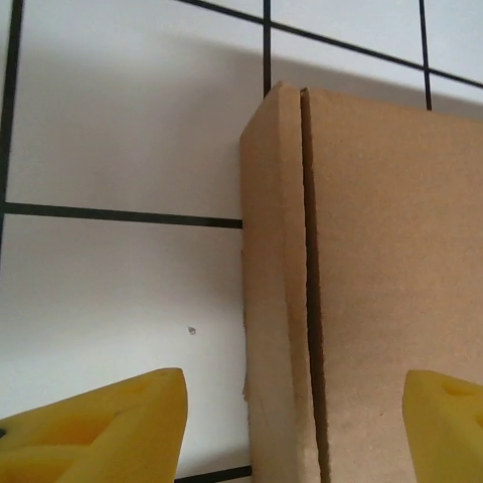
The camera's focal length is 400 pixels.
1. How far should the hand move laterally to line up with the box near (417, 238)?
45 mm right
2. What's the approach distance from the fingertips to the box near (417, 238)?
61 mm
